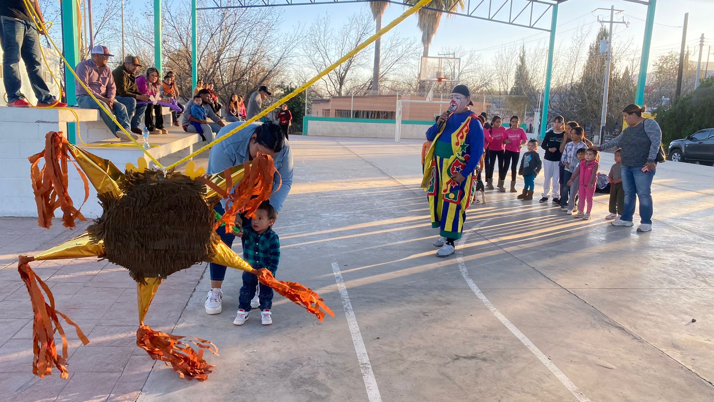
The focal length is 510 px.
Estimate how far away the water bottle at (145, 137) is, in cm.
727.1
